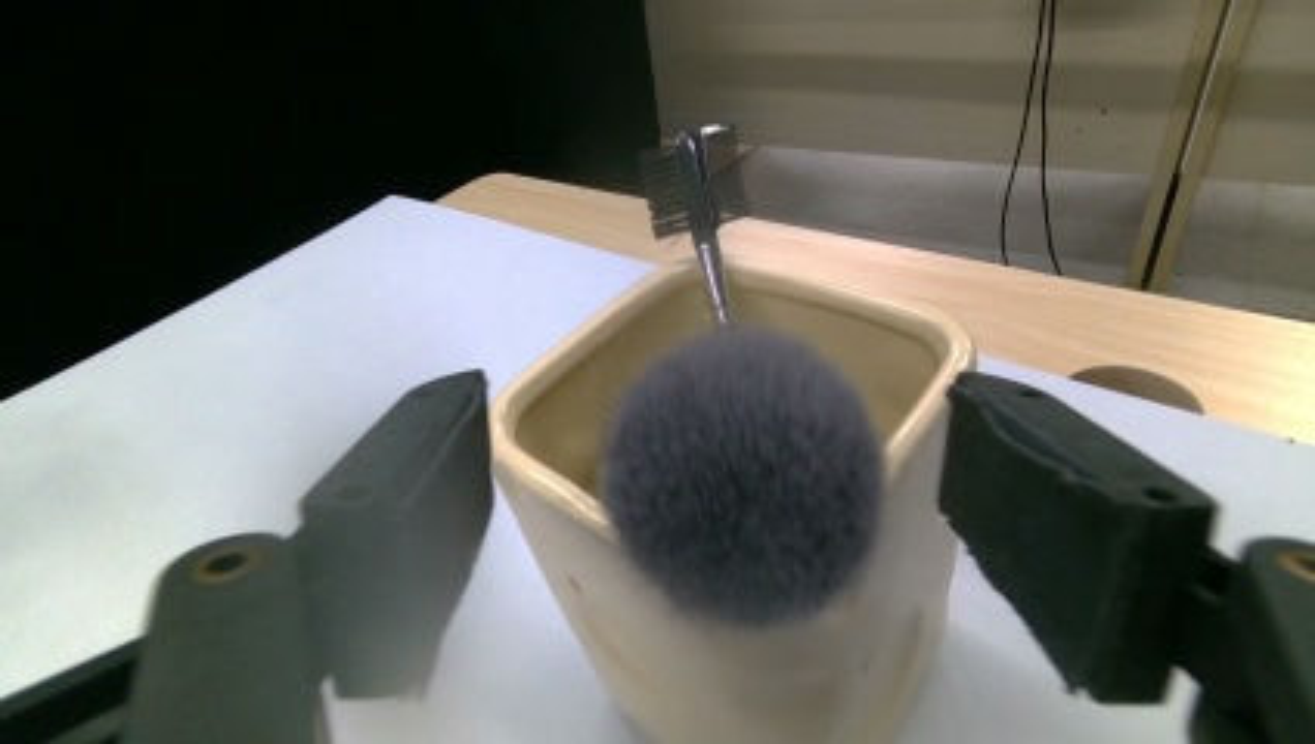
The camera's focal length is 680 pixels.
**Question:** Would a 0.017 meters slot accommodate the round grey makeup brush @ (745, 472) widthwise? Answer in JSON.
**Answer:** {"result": false}

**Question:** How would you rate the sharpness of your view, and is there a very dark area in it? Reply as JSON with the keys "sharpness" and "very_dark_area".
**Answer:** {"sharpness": "somewhat soft", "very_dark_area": true}

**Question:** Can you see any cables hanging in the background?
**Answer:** Yes, thin black ones.

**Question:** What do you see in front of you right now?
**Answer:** I see a cream-coloured container between my dark gripper fingers, with a fluffy grey brush and a slim metal comb brush sticking out of it, on a table with a pale covering.

